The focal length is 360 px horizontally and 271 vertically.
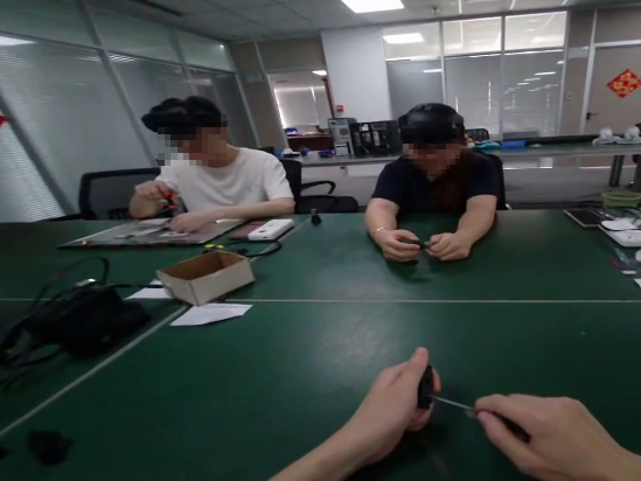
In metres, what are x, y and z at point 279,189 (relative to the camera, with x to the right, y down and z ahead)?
(-0.133, -0.249, 1.410)

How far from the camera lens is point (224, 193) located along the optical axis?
1.560 metres

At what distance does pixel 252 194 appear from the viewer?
1.498 metres

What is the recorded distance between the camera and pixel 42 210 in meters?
4.530

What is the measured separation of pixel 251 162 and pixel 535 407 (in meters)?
1.382

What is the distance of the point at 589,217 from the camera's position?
0.844 metres

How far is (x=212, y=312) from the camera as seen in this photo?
2.319 feet

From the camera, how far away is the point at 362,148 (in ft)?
10.619

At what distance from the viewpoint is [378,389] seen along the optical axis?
0.346 metres

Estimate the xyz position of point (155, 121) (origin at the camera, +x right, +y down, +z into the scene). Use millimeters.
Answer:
(-502, -512, 1350)

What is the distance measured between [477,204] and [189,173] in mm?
1139

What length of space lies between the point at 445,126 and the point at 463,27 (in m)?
5.364

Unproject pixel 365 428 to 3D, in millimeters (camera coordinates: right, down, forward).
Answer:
(39, 209, 310)

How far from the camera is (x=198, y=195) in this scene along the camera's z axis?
1.614 metres

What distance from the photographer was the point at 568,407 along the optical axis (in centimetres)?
27.2
